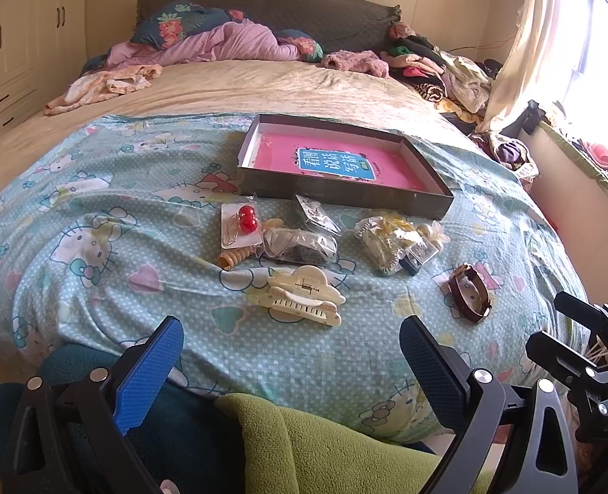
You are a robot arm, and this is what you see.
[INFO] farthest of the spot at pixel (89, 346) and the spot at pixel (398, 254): The spot at pixel (398, 254).
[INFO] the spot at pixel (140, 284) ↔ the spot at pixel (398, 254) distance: 26.6 cm.
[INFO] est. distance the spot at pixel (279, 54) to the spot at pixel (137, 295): 155.3 cm.
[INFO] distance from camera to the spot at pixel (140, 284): 21.6 cm.
